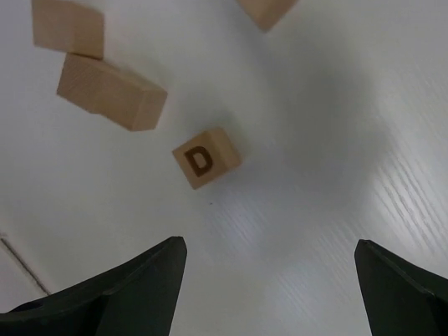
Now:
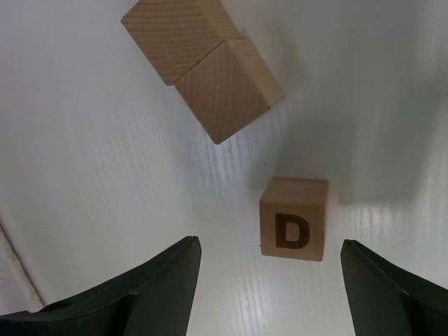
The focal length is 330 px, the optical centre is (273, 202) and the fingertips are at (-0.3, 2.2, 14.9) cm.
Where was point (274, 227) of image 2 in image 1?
[188, 164]
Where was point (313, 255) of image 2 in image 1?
[221, 170]
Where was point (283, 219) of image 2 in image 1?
[190, 154]
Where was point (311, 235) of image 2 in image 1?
[211, 155]
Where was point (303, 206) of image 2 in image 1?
[196, 138]
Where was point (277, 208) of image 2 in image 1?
[182, 149]
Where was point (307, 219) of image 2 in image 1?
[202, 145]
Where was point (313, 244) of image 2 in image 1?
[216, 161]
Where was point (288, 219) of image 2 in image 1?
[193, 152]
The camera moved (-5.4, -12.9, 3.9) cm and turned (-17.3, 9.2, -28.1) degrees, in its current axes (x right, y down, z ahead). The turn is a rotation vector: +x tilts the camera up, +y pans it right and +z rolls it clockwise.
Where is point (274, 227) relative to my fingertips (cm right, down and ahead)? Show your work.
Same point in image 1: (188, 164)
Lens distortion: small
Corrected for the turn = (188, 164) rotated by (17.3, -9.2, 28.1) degrees = (178, -3)
Parallax in y = -3 - 227 = -230 px
Pixels from centre = -3 - 202 = -205 px
Depth = (focal length * move down - pixels from centre * move ahead) / parallax = (330 * (-12.9) - (-205) * 3.9) / (-230) = (-4257 - (-799.5)) / (-230) = -3457.5 / (-230) = 15.0 cm
Right of the camera = (x - centre x) * depth / focal length = (274 - 273) * 15.0 / 330 = 0.0 cm
Down from the camera = (y - centre y) * depth / focal length = (227 - 202) * 15.0 / 330 = 1.1 cm
From the fingertips = (right, down, depth) - fingertips = (0.0, 1.1, 15.0) - (-0.3, 2.2, 14.9) = (0.3, -1.1, 0.1) cm
Between the fingers? maybe
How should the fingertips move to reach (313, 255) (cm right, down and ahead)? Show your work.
Same point in image 1: (221, 170)
Lens distortion: small
Corrected for the turn = (221, 170) rotated by (17.3, -9.2, 28.1) degrees = (210, 26)
Parallax in y = 26 - 255 = -229 px
Pixels from centre = 26 - 202 = -176 px
Depth = (focal length * move down - pixels from centre * move ahead) / parallax = (330 * (-12.9) - (-176) * 3.9) / (-229) = (-4257 - (-686.4)) / (-229) = -3570.6 / (-229) = 15.6 cm
Right of the camera = (x - centre x) * depth / focal length = (313 - 273) * 15.6 / 330 = 1.9 cm
Down from the camera = (y - centre y) * depth / focal length = (255 - 202) * 15.6 / 330 = 2.5 cm
From the fingertips = (right, down, depth) - fingertips = (1.9, 2.5, 15.6) - (-0.3, 2.2, 14.9) = (2.2, 0.3, 0.7) cm
Between the fingers? maybe
